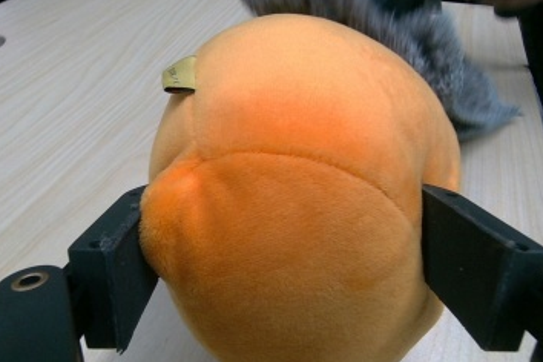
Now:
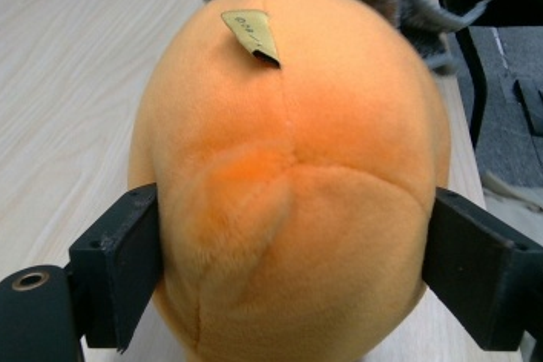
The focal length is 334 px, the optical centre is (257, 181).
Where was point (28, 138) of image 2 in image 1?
[113, 133]
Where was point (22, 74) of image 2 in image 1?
[112, 74]
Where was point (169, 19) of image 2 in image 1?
hidden
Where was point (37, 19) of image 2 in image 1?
[128, 26]
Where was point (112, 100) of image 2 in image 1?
hidden
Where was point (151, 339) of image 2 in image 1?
hidden
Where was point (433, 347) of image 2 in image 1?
out of view
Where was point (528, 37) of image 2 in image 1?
out of view
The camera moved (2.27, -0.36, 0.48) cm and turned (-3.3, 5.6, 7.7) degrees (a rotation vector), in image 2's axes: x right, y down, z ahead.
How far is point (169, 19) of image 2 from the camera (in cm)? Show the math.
In image 1: hidden, so can't triangulate
Depth by eye ≈ 31.6 cm
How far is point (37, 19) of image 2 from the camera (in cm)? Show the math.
In image 1: (128, 26)
Lens distortion: small
Without the rotation = (128, 26) rotated by (3.3, -5.6, -7.7) degrees = (62, 16)
Parallax in x = 62 - 37 = 25 px
Pixels from centre = 62 - 257 = -195 px
Depth = (focal length × move right - pixels from centre × move ahead) / parallax = (334 × 2.27 - (-195) × 0.48) / 25 = (758.18 - (-93.6)) / 25 = 851.78 / 25 = 34.1 cm
